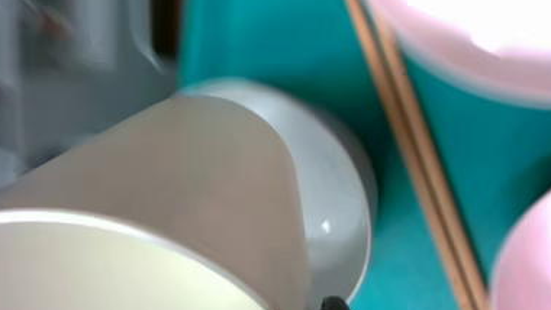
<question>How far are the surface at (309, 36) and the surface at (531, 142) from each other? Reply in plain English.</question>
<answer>The Euclidean distance from the surface at (309, 36) to the surface at (531, 142) measures 10.6 centimeters.</answer>
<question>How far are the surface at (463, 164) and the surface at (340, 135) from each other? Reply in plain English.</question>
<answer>The Euclidean distance from the surface at (463, 164) to the surface at (340, 135) measures 5.6 centimeters.</answer>
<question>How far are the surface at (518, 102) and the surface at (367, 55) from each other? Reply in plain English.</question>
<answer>The Euclidean distance from the surface at (518, 102) to the surface at (367, 55) measures 6.4 centimeters.</answer>
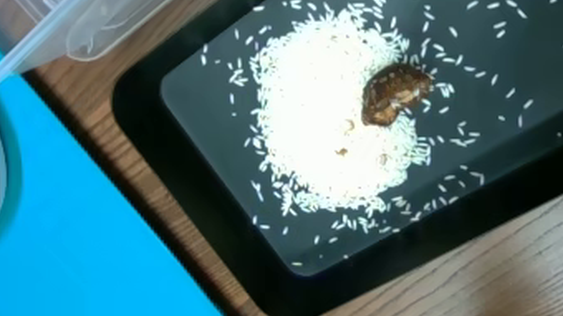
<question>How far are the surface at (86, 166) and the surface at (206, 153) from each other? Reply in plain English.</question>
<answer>The Euclidean distance from the surface at (86, 166) to the surface at (206, 153) measures 9.0 centimeters.</answer>
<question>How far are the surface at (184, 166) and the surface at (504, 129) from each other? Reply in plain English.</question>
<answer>The Euclidean distance from the surface at (184, 166) to the surface at (504, 129) measures 20.2 centimeters.</answer>
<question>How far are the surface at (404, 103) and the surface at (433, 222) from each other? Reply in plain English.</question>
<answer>The Euclidean distance from the surface at (404, 103) to the surface at (433, 222) measures 8.4 centimeters.</answer>
